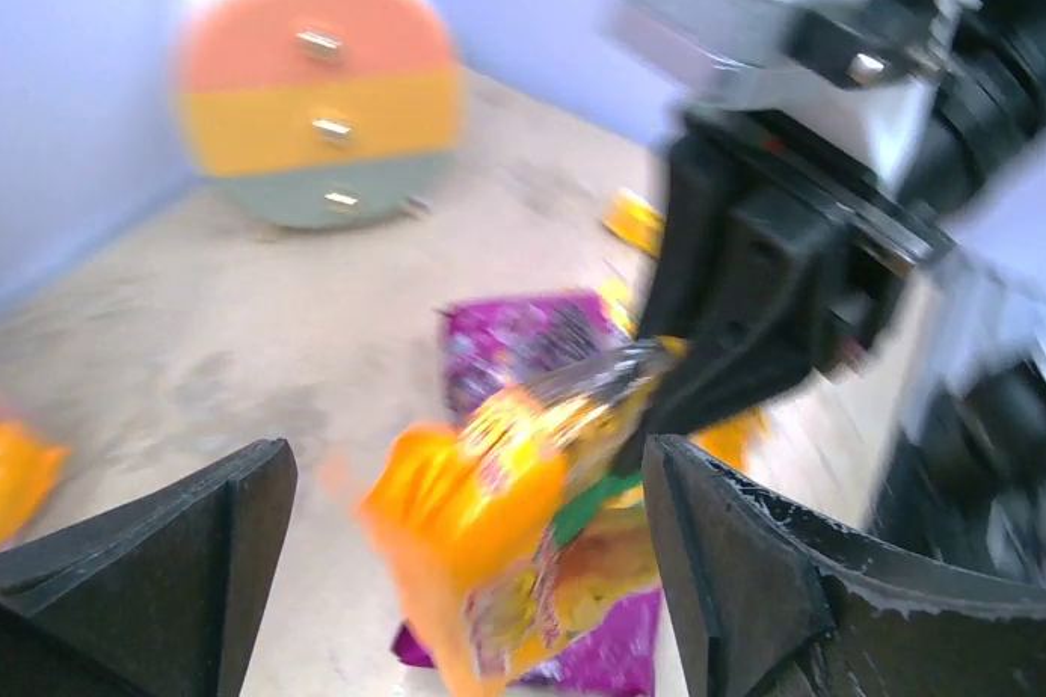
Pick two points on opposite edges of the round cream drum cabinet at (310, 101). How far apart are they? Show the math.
Real span ≈ 22.8 cm
Edges: (177, 101), (464, 101)
Apparent span = 464 - 177 = 287 px
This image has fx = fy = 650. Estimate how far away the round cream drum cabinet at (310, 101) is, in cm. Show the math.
Depth = focal length * real span / apparent span = 650 * 22.8 / 287 = 51.6 cm
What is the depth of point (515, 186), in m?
0.738
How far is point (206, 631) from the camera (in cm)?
10.2
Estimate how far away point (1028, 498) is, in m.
0.459
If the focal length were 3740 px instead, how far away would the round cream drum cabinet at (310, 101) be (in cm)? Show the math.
Depth = focal length * real span / apparent span = 3740 * 22.8 / 287 = 297.1 cm
